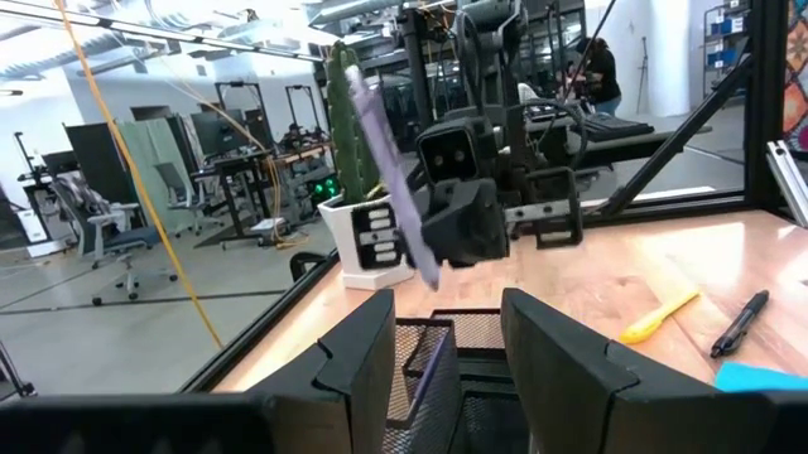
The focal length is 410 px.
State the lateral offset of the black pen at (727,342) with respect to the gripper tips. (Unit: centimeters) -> 27.3 right
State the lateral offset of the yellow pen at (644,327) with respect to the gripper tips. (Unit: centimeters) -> 22.8 right
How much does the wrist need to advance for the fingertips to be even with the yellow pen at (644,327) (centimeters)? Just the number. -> 25.6
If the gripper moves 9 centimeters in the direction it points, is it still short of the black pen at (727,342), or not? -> yes
